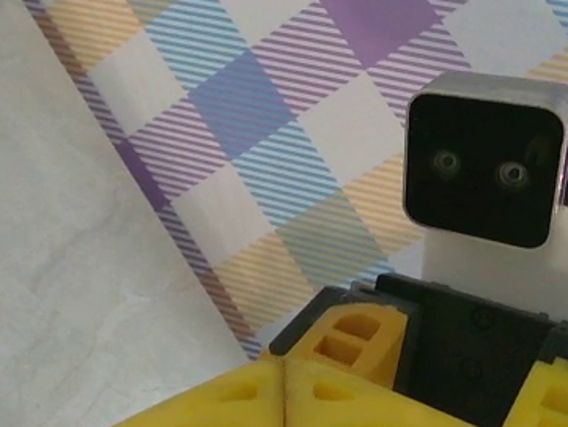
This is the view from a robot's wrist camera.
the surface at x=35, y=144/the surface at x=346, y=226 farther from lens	the surface at x=346, y=226
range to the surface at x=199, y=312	611 mm
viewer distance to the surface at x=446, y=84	171 mm
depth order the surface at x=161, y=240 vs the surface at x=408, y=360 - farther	the surface at x=161, y=240
